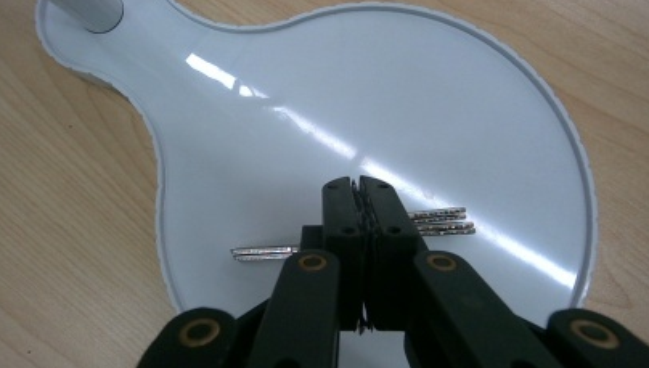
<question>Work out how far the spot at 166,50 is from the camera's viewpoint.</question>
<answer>About 15 centimetres.</answer>
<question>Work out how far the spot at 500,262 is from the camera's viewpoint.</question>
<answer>About 13 centimetres.</answer>
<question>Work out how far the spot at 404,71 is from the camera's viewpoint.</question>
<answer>About 14 centimetres.</answer>
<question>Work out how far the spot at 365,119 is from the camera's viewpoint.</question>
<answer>About 14 centimetres.</answer>
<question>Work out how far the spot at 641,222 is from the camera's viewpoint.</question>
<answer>About 14 centimetres.</answer>
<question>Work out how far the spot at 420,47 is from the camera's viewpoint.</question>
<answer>About 14 centimetres.</answer>
